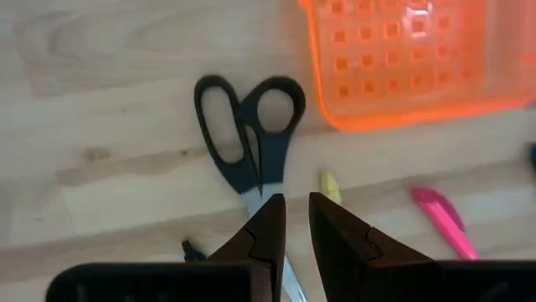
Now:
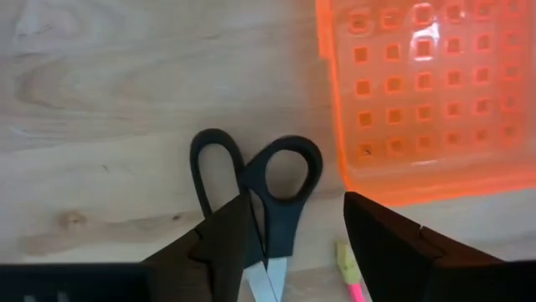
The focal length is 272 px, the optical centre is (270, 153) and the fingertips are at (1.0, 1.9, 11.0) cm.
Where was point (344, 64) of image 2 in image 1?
[322, 15]
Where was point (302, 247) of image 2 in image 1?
[291, 174]
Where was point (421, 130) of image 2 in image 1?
[390, 72]
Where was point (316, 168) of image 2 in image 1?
[301, 105]
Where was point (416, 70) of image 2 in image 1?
[385, 21]
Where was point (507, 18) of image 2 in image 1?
out of view
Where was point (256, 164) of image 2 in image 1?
[249, 102]
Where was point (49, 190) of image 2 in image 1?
[77, 131]
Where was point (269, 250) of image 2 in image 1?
[263, 177]
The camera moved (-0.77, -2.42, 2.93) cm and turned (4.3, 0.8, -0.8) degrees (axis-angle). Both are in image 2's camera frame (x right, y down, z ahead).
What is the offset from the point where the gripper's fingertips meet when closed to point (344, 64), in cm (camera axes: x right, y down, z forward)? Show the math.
Match in image 1: (322, 15)
Lens distortion: small
With the camera's turn undone = (322, 15) rotated by (-4.3, -0.8, 0.8) degrees = (318, 41)
Disparity in x = 318 − 344 = -26 px
Pixels from centre = 318 − 270 = 48 px
Depth = (focal length × move right − pixels from centre × move ahead) / disparity = (272 × (-0.77) − 48 × 2.93) / (-26) = (-209.44 − 140.64) / (-26) = -350.08 / (-26) = 13.5 cm
Right of the camera = (x − centre x) × depth / focal length = (344 − 270) × 13.5 / 272 = 3.7 cm
Down from the camera = (y − centre y) × depth / focal length = (64 − 153) × 13.5 / 272 = -4.4 cm
Offset = (right, down, depth) − fingertips = (3.7, -4.4, 13.5) − (1.0, 1.9, 11.0) = (2.7, -6.3, 2.5) cm
Would the fingertips close on that exact spot? no
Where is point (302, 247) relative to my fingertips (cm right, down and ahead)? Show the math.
Match in image 1: (291, 174)
Lens distortion: small
With the camera's turn undone = (291, 174) rotated by (-4.3, -0.8, 0.8) degrees = (287, 195)
Disparity in y = 195 − 247 = -52 px
Pixels from centre = 195 − 153 = 42 px
Depth = (focal length × move down − pixels from centre × move ahead) / disparity = (272 × (-2.42) − 42 × 2.93) / (-52) = (-658.24 − 123.06) / (-52) = -781.3 / (-52) = 15.0 cm
Right of the camera = (x − centre x) × depth / focal length = (302 − 270) × 15.0 / 272 = 1.8 cm
Down from the camera = (y − centre y) × depth / focal length = (247 − 153) × 15.0 / 272 = 5.2 cm
Offset = (right, down, depth) − fingertips = (1.8, 5.2, 15.0) − (1.0, 1.9, 11.0) = (0.8, 3.3, 4.0) cm
Would the fingertips close on that exact spot? no
